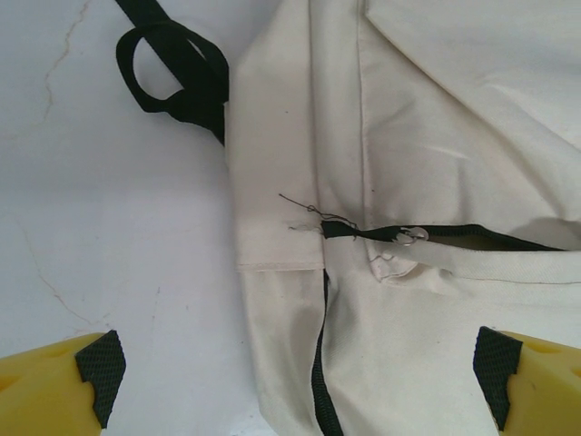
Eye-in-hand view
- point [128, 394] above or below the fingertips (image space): below
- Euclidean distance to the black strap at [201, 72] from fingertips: 218 millimetres
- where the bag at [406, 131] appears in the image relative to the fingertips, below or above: above
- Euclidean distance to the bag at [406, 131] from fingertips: 157 millimetres
